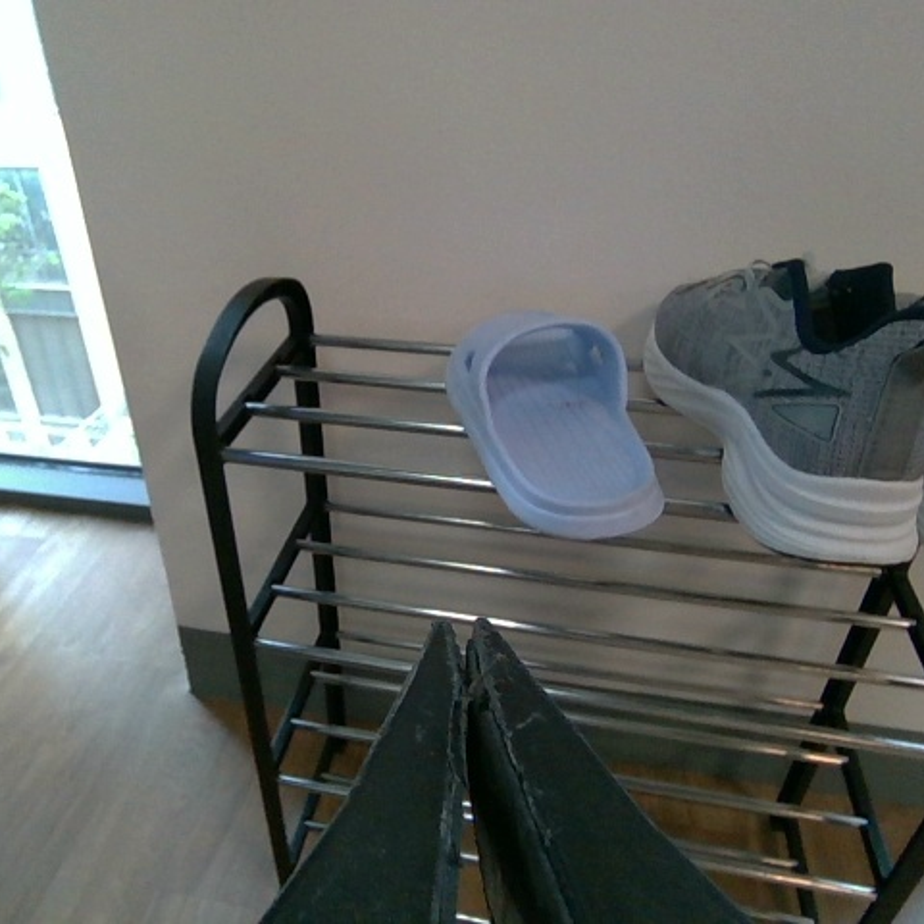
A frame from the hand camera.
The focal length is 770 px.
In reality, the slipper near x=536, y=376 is 3 inches wide.
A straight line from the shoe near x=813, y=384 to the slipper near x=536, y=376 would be 7 inches long.
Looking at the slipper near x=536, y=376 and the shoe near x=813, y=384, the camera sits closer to the shoe.
